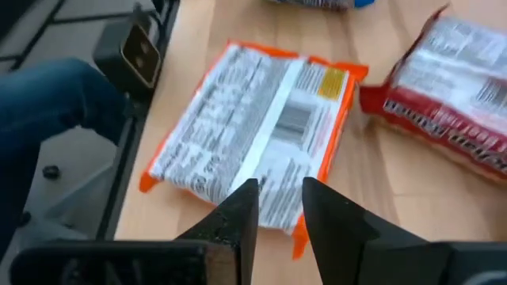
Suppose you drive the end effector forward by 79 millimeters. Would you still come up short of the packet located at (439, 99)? no
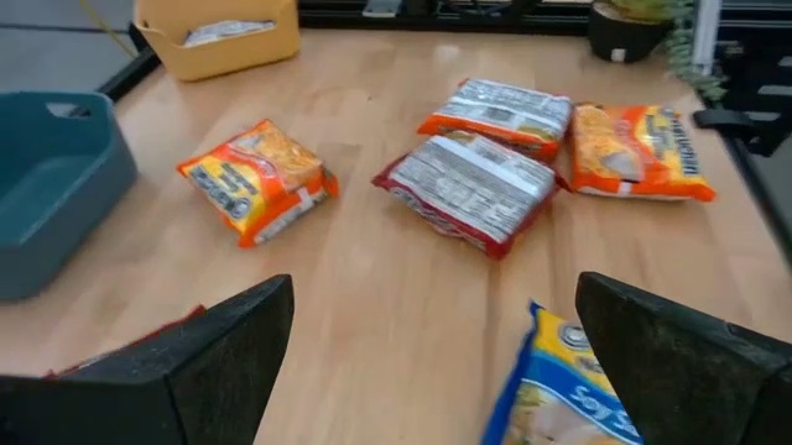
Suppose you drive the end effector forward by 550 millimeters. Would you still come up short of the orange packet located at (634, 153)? no
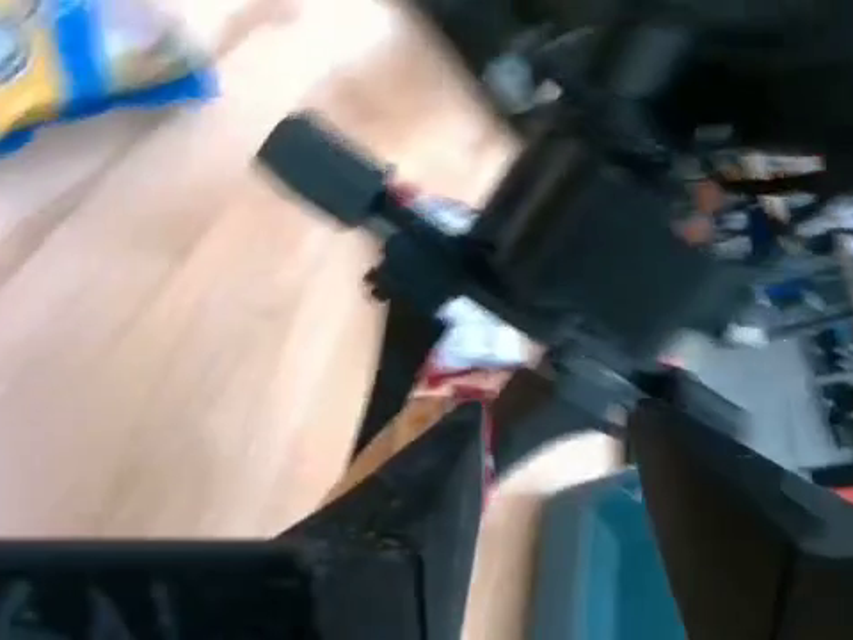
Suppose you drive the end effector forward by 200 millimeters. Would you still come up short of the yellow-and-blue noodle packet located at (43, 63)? no
